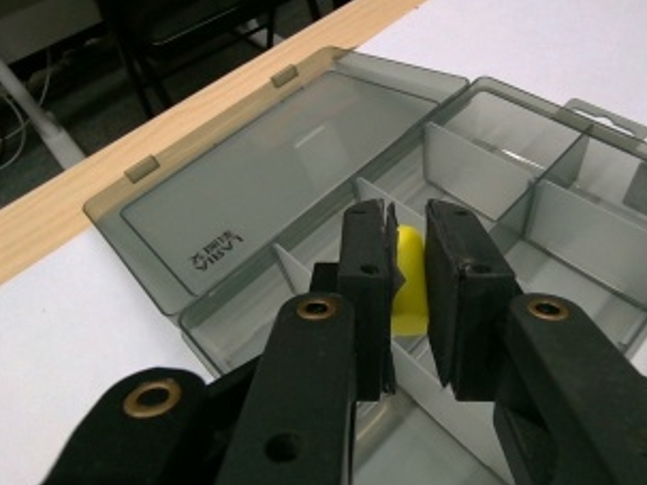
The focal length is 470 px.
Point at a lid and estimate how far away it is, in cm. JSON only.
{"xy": [199, 206], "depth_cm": 26.8}
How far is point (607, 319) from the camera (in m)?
0.200
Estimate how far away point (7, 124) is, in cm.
148.7
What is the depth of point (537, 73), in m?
0.312
